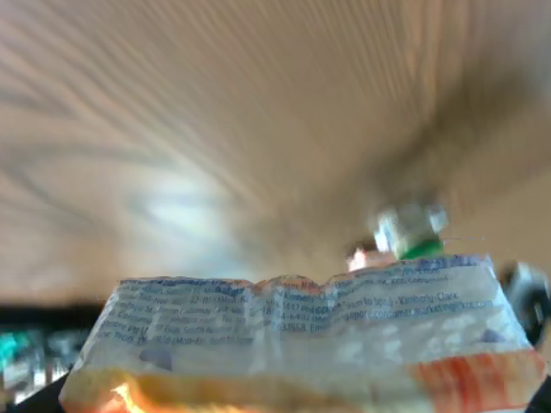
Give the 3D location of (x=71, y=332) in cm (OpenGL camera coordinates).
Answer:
(-20.0, -12.4, -41.8)

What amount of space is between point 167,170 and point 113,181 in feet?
0.120

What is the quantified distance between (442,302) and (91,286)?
0.399 meters

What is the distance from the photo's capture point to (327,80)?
11.22 inches

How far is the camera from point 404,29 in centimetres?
27.2

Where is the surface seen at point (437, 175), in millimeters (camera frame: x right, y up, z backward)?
(229, 44, -564)

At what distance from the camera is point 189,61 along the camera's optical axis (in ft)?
0.732

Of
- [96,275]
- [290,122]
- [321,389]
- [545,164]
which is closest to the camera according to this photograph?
[321,389]

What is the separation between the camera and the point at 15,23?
17.2 cm

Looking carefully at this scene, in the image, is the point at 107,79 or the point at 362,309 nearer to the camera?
the point at 362,309

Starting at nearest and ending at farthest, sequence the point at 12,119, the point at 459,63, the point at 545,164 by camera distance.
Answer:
the point at 12,119 → the point at 459,63 → the point at 545,164

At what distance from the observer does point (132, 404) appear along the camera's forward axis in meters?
0.064

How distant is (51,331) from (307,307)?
0.405 m

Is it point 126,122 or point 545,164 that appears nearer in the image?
point 126,122

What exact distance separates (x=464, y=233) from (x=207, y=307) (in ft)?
2.933

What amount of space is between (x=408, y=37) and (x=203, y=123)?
0.154m

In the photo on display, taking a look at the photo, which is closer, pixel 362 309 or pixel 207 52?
pixel 362 309

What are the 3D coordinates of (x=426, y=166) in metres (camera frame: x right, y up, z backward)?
(0.193, 0.051, -0.514)

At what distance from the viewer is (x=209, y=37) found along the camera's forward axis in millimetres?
215

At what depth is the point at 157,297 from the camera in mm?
79

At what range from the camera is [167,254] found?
0.416 meters

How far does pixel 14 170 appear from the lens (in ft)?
0.786
